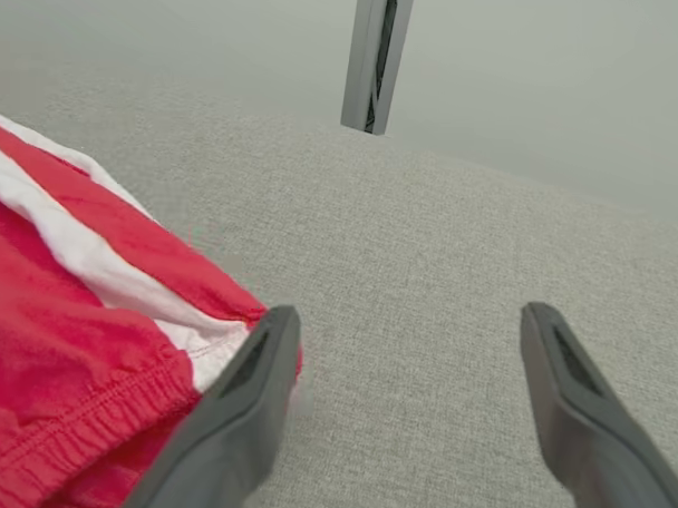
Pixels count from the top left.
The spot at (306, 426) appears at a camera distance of 22.1 cm.
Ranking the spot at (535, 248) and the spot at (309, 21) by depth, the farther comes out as the spot at (309, 21).
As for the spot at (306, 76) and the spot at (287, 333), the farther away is the spot at (306, 76).
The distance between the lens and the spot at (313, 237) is 31.0 cm.
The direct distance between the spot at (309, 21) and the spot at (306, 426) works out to 49.4 cm.
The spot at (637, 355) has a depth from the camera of 28.1 cm.
